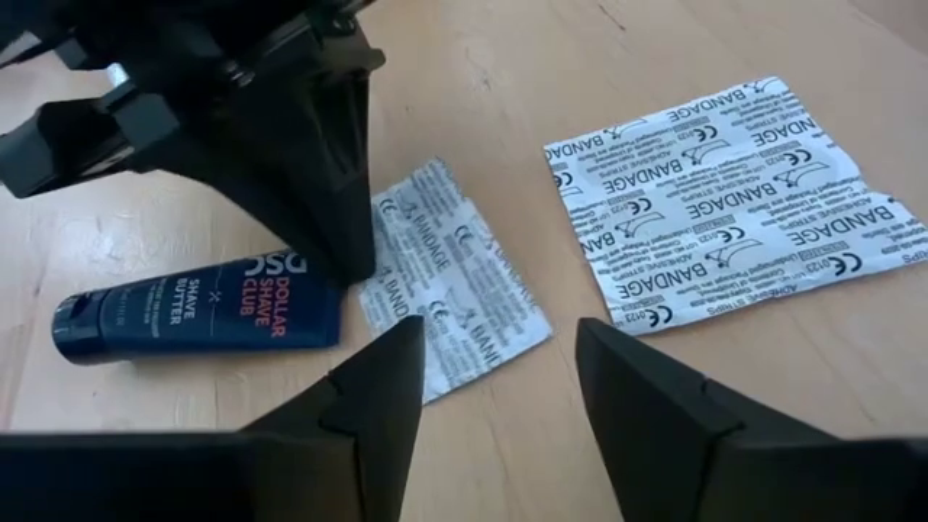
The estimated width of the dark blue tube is three centimetres.
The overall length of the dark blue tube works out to ten centimetres.
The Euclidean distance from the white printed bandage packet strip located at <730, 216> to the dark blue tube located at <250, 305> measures seventeen centimetres.
